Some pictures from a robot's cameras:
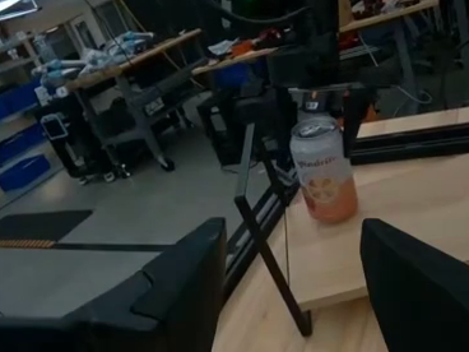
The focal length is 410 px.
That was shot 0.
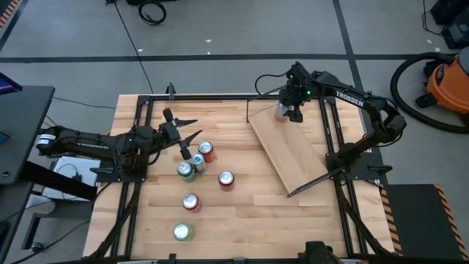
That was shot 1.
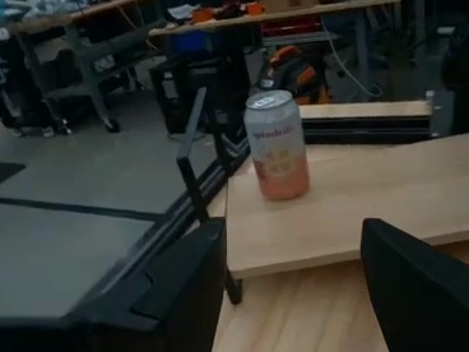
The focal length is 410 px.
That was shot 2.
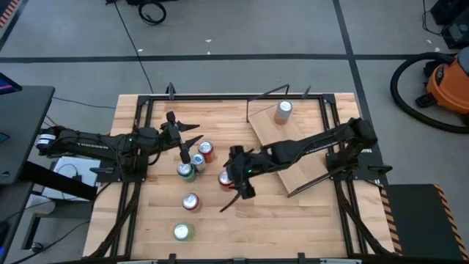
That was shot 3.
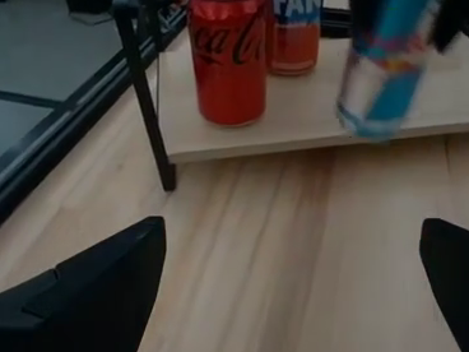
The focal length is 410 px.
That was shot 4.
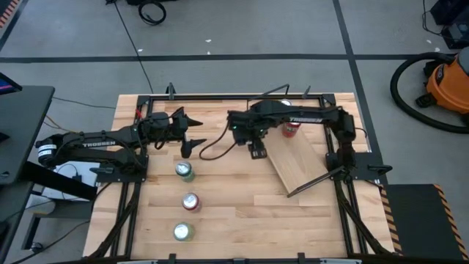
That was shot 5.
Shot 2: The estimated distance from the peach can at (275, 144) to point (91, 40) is 3.64 m.
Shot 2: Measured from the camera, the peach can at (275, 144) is 0.47 m away.
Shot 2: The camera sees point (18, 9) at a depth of 3.52 m.
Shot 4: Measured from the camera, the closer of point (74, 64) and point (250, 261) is point (250, 261).
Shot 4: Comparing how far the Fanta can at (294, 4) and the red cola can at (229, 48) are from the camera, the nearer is the red cola can.
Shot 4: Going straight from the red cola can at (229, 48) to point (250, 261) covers 0.17 m.
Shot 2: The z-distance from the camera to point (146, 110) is 4.13 m.
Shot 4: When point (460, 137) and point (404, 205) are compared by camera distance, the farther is point (460, 137).
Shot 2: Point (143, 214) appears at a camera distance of 2.41 m.
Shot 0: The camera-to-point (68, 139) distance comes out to 4.21 m.
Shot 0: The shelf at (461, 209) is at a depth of 0.44 m.
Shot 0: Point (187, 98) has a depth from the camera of 4.12 m.
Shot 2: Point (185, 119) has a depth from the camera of 3.29 m.
